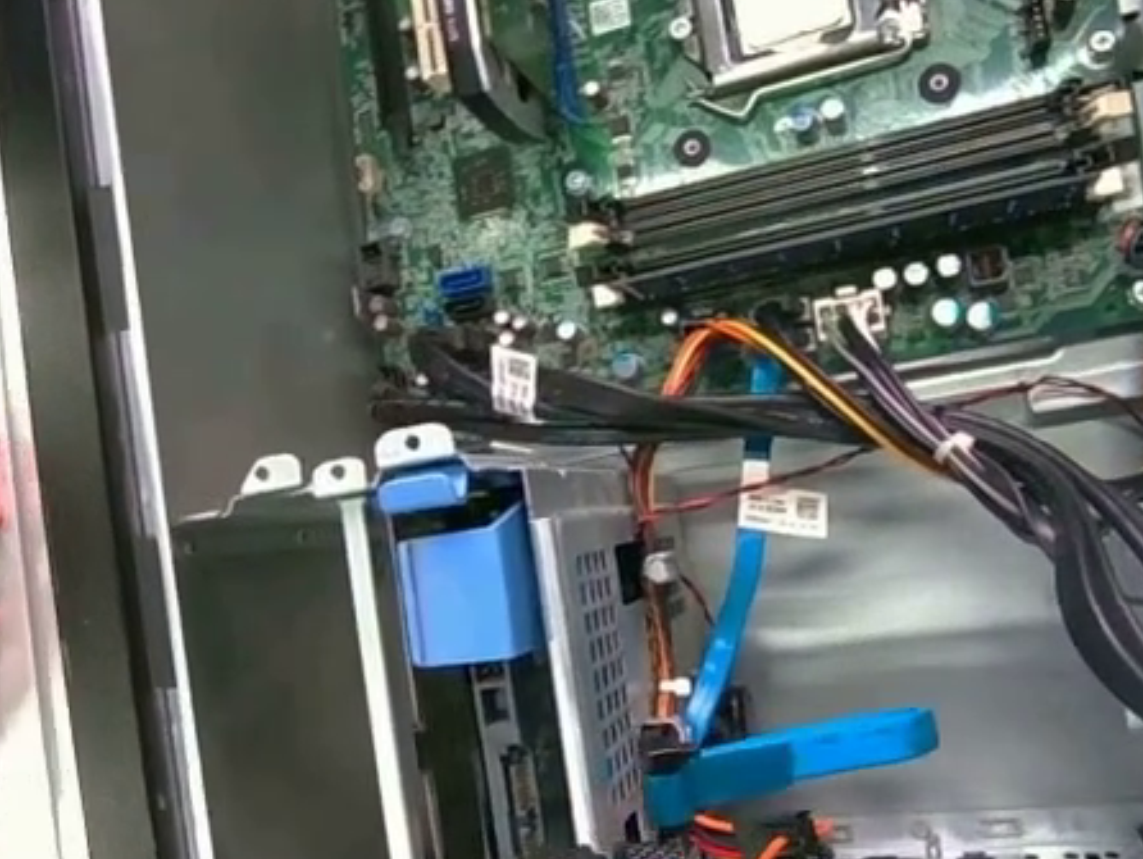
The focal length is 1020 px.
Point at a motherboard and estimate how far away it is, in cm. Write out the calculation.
Position in the image: (662, 98)
Opposite edges: (352, 126), (1136, 126)
Span in pixels = 1136 - 352 = 784 px
Actual span ~ 25.6 cm
Distance from the camera = focal length * actual span / span in pixels = 1020 * 25.6 / 784 = 33.3 cm
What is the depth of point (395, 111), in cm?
36.1
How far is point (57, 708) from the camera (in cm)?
44.5
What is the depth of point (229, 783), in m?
0.253
